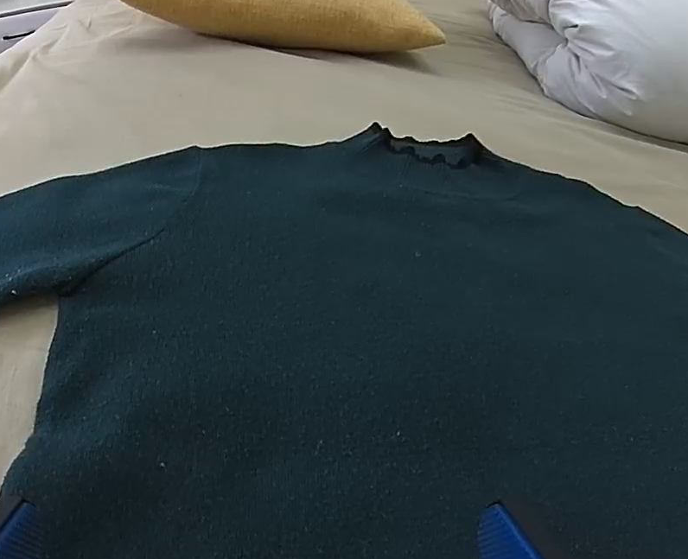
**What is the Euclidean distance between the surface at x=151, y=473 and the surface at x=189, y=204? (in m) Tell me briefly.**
The distance from the surface at x=151, y=473 to the surface at x=189, y=204 is 0.204 m.

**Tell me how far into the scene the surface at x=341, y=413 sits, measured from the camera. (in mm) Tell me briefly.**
The distance between the lens and the surface at x=341, y=413 is 238 mm.

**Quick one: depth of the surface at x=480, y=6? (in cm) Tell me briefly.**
Looking through the camera, the surface at x=480, y=6 is about 120.7 cm away.

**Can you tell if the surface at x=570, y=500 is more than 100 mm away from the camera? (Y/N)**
Y.

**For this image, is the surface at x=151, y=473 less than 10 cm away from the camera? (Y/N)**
N.

